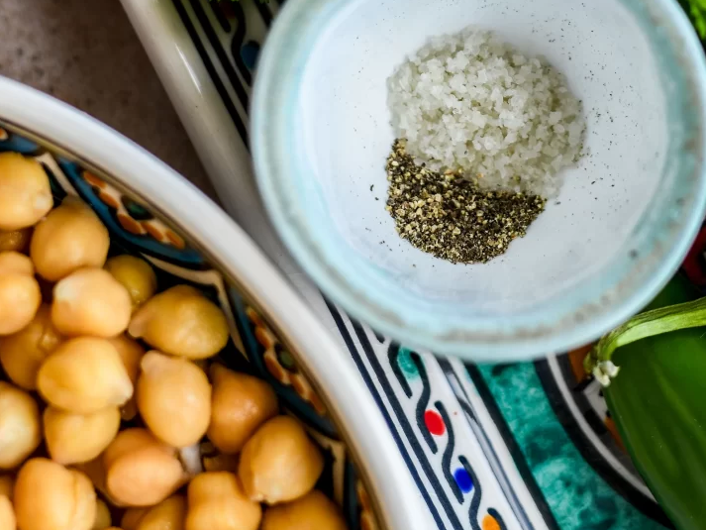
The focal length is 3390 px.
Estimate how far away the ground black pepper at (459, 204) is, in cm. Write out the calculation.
Edge pixels: (388, 153), (540, 213)
Real size ≈ 2.6 cm
Apparent size = √((540 - 388)² + (213 - 153)²) = 163 px
Depth = focal length × real size / apparent size = 3390 × 2.6 / 163 = 54.1 cm
